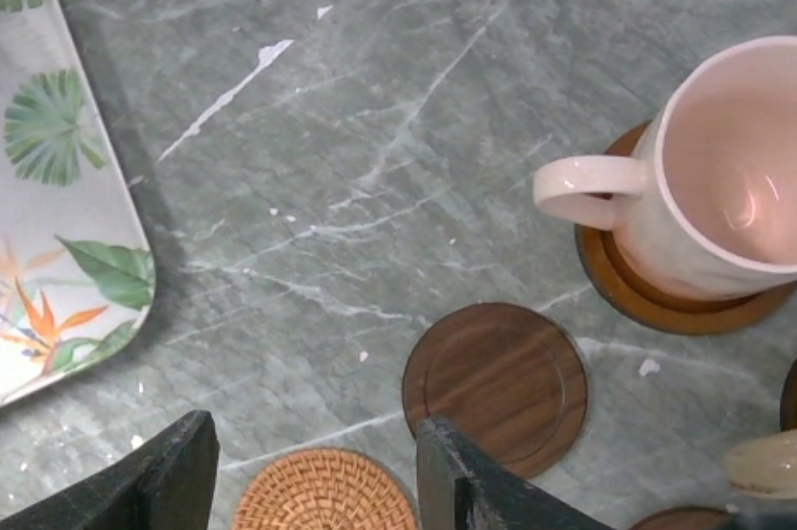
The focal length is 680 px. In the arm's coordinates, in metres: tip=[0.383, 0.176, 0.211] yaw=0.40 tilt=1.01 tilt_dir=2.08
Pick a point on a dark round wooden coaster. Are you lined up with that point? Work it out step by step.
Dark round wooden coaster: pixel (494, 367)
Going straight down, the gripper lands at: (396, 424)
Error right in the image: about 0.049 m
Error up in the image: about 0.029 m
Image right, in the arm's axes = (cos(yaw), sin(yaw)) = (cos(0.40), sin(0.40)) = (0.921, 0.389)
Image up, in the arm's axes = (-sin(yaw), cos(yaw)) = (-0.389, 0.921)
Move = error right * image right + error up * image up = 0.049 * (0.921, 0.389) + 0.029 * (-0.389, 0.921) = (0.034, 0.046) m
New position = tip + move = (0.383, 0.176) + (0.034, 0.046) = (0.417, 0.222) m
Length of the move = sqrt(0.034^2 + 0.046^2) = 0.057 m
Lined up (within 0.02 m)? 0.057 >= 0.02, so no
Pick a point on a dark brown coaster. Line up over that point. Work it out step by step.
Dark brown coaster: pixel (660, 310)
Going straight down, the gripper lands at: (396, 424)
Error right in the image: about 0.127 m
Error up in the image: about 0.056 m
Image right, in the arm's axes = (cos(yaw), sin(yaw)) = (cos(0.40), sin(0.40)) = (0.921, 0.389)
Image up, in the arm's axes = (-sin(yaw), cos(yaw)) = (-0.389, 0.921)
Move = error right * image right + error up * image up = 0.127 * (0.921, 0.389) + 0.056 * (-0.389, 0.921) = (0.095, 0.101) m
New position = tip + move = (0.383, 0.176) + (0.095, 0.101) = (0.478, 0.277) m
Length of the move = sqrt(0.095^2 + 0.101^2) = 0.139 m
Lined up before the move (within 0.02 m)? 0.139 >= 0.02, so no
